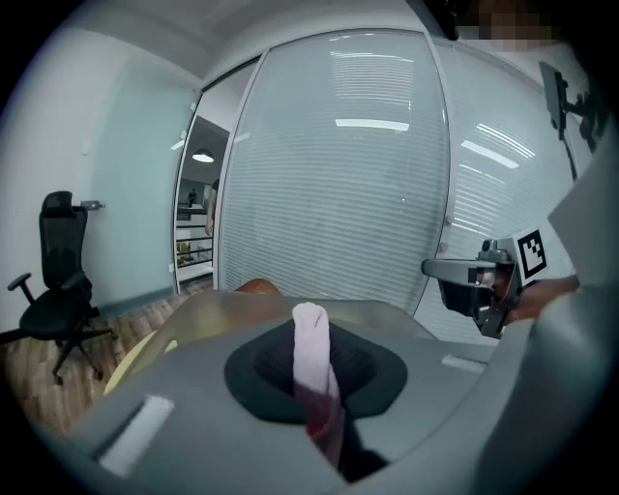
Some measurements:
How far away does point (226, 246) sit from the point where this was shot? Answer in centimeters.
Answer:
about 85.6 centimeters
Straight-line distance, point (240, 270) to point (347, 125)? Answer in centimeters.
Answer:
about 95.8 centimeters
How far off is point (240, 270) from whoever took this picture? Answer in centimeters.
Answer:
about 83.8 centimeters
